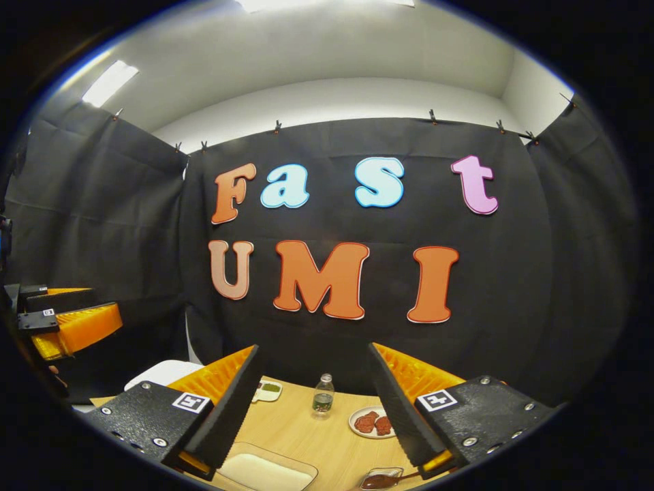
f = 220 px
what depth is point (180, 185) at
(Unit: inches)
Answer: The depth is 41 inches.
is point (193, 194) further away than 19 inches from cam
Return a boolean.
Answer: True
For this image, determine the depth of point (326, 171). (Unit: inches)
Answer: 34 inches, roughly.
